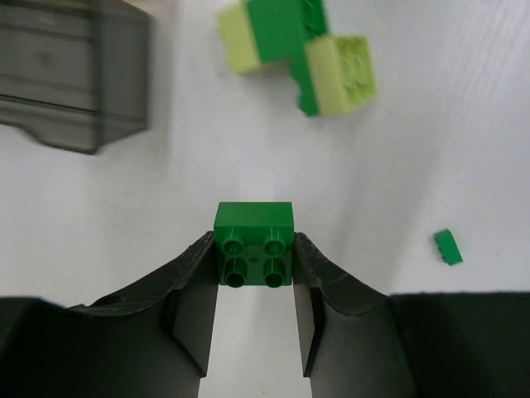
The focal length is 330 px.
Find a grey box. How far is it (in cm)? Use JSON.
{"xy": [74, 79], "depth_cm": 21.7}
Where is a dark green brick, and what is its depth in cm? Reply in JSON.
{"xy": [252, 225], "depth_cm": 12.3}
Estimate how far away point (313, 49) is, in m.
0.138
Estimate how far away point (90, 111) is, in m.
0.222
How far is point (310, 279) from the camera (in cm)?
9.0
